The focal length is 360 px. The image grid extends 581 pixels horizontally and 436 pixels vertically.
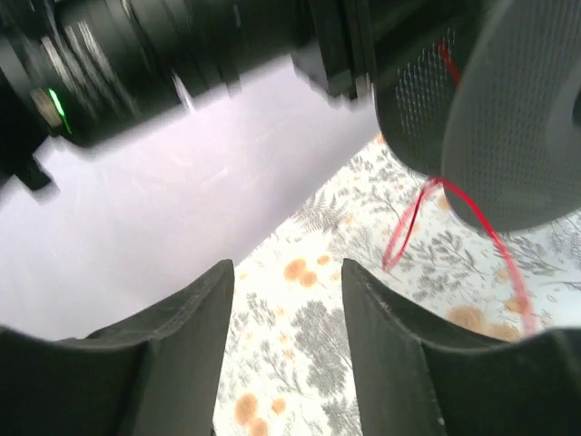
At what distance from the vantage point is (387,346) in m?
0.078

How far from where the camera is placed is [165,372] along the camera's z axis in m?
0.067

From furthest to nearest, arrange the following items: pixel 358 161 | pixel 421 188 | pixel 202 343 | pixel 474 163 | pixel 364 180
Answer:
pixel 358 161
pixel 364 180
pixel 421 188
pixel 474 163
pixel 202 343

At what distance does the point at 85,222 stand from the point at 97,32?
0.552 m

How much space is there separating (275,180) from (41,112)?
59.2 cm

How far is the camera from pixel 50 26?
11.8 centimetres

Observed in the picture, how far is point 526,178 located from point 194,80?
0.175m

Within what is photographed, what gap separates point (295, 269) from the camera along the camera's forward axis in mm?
596

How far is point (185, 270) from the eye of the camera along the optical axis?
2.322ft

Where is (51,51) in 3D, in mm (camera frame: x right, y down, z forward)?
(-80, -57, 118)

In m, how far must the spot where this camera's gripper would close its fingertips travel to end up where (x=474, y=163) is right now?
0.107

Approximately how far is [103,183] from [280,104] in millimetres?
331

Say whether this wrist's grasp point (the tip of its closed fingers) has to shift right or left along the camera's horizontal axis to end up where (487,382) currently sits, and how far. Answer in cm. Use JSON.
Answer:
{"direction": "right", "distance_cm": 2.6}

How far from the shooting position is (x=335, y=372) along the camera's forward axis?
43.8cm

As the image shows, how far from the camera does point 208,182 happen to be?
65.4cm

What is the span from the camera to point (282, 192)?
2.389ft

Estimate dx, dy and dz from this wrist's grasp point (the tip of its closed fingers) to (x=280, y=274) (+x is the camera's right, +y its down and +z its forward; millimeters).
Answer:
(-15, 70, 458)

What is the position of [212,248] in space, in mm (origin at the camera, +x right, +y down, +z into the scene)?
(-156, 53, 714)

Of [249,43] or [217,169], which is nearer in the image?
[249,43]

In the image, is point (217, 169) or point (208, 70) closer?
point (208, 70)

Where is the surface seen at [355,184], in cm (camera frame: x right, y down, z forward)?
(11.6, -6.7, 64.2)

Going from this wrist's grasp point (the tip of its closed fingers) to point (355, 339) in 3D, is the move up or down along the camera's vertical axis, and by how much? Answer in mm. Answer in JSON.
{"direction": "down", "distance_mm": 19}

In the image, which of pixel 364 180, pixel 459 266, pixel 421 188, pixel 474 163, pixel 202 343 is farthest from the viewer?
pixel 364 180

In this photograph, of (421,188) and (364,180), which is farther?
(364,180)

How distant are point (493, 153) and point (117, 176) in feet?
1.848

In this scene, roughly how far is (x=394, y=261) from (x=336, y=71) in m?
0.386

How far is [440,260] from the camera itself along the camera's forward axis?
1.479 feet
